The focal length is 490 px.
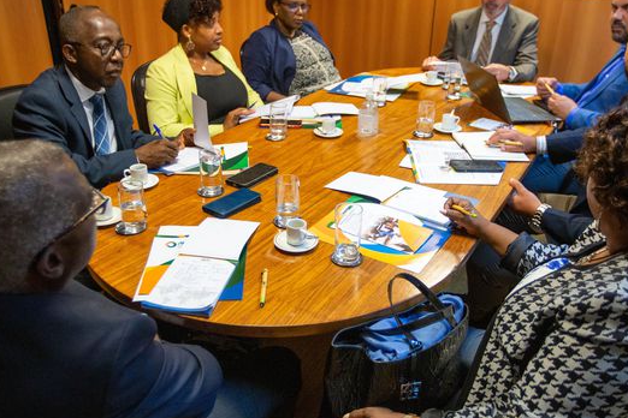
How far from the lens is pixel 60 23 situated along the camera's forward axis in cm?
185

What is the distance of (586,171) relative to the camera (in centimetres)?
90

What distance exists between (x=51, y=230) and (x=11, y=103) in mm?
1403

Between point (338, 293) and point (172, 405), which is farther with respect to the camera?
point (338, 293)

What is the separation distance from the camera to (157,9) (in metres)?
3.81

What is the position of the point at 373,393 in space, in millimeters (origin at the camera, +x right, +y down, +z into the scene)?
(135, 417, 1113)

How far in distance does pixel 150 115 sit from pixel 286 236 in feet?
4.65

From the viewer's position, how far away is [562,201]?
339 cm

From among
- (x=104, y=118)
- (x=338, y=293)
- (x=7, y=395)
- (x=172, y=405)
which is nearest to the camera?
(x=7, y=395)

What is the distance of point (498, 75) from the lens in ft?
10.5

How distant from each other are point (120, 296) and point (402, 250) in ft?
2.41

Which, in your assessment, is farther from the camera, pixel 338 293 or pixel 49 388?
pixel 338 293

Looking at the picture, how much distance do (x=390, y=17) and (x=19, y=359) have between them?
15.2 ft

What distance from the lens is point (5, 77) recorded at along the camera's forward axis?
10.00 ft

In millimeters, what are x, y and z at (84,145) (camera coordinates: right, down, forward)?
(-909, -252, 1960)

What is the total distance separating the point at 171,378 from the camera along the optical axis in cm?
89

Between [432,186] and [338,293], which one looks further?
[432,186]

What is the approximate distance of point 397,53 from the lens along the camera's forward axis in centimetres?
479

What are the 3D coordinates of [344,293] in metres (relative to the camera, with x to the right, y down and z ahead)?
(0.08, 0.21, 1.20)

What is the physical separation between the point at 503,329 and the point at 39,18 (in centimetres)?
337

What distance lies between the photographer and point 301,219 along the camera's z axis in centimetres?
145

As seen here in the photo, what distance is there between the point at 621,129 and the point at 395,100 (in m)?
1.99

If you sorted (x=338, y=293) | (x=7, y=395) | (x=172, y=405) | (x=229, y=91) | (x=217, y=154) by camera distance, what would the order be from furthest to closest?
(x=229, y=91) → (x=217, y=154) → (x=338, y=293) → (x=172, y=405) → (x=7, y=395)
